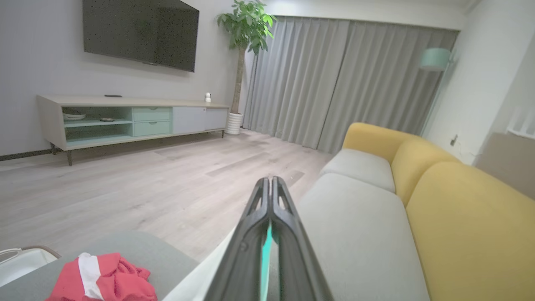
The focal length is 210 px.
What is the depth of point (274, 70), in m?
3.742
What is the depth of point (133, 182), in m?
1.586
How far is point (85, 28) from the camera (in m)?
1.619
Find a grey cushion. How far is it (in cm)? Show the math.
Location: (355, 164)
Edge pixels: (331, 160), (392, 176)
Size in the image = √((392 − 331)² + (176 − 160)²) = 63 px
Actual size ≈ 53.8 cm
Distance = focal length × actual size ÷ size in the image = 210 × 53.8 ÷ 63 = 179.3 cm
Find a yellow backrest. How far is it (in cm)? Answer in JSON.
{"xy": [470, 215], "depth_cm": 66.4}
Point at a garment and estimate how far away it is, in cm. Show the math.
Location: (101, 278)
Edge pixels: (59, 276), (148, 276)
Size in the image = 148 − 59 = 89 px
Actual size ≈ 17.8 cm
Distance = focal length × actual size ÷ size in the image = 210 × 17.8 ÷ 89 = 42.0 cm
